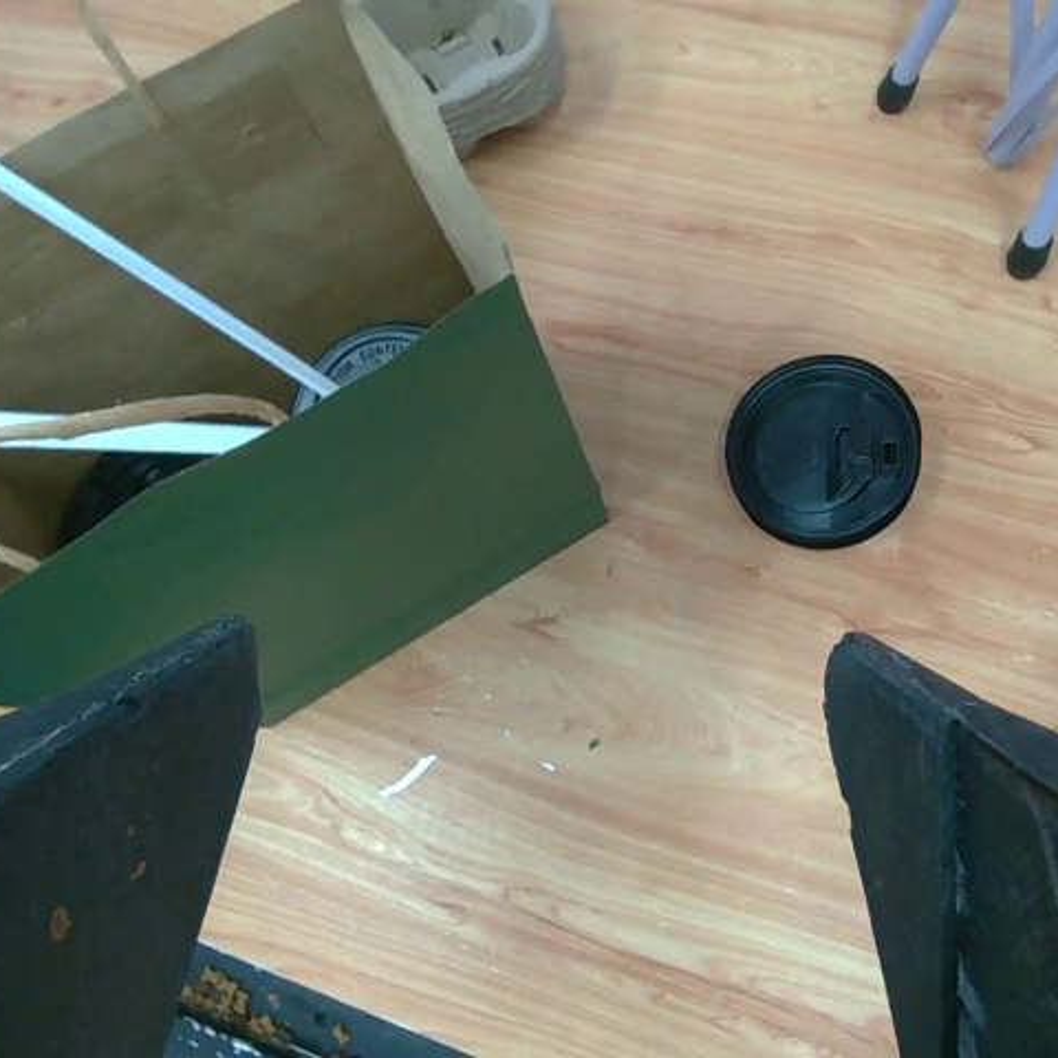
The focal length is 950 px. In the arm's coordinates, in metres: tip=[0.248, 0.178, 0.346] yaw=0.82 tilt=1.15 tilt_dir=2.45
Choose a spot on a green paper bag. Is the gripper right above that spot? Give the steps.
Green paper bag: at (292, 192)
Going straight down, the gripper lands at: (659, 740)
Error right in the picture ~ -0.111 m
Error up in the picture ~ 0.176 m
Picture right, in the arm's axes = (cos(yaw), sin(yaw)) = (cos(0.82), sin(0.82)) = (0.682, 0.731)
Picture up, in the arm's axes = (-sin(yaw), cos(yaw)) = (-0.731, 0.682)
Move = error right * picture right + error up * picture up = -0.111 * (0.682, 0.731) + 0.176 * (-0.731, 0.682) = (-0.204, 0.039) m
Target = tip + move = (0.248, 0.178) + (-0.204, 0.039) = (0.044, 0.217) m
Distance to move = sqrt((-0.204)**2 + 0.039**2) = 0.208 m
Lined up (within 0.02 m)? 0.208 >= 0.02, so no
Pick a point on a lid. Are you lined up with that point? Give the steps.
Lid: at (823, 450)
Going straight down, the gripper lands at: (659, 740)
Error right in the picture ~ 0.086 m
Error up in the picture ~ 0.136 m
Picture right, in the arm's axes = (cos(yaw), sin(yaw)) = (cos(0.82), sin(0.82)) = (0.682, 0.731)
Picture up, in the arm's axes = (-sin(yaw), cos(yaw)) = (-0.731, 0.682)
Move = error right * picture right + error up * picture up = 0.086 * (0.682, 0.731) + 0.136 * (-0.731, 0.682) = (-0.041, 0.156) m
Target = tip + move = (0.248, 0.178) + (-0.041, 0.156) = (0.207, 0.334) m
Distance to move = sqrt((-0.041)**2 + 0.156**2) = 0.161 m
Lined up (within 0.02 m)? 0.161 >= 0.02, so no
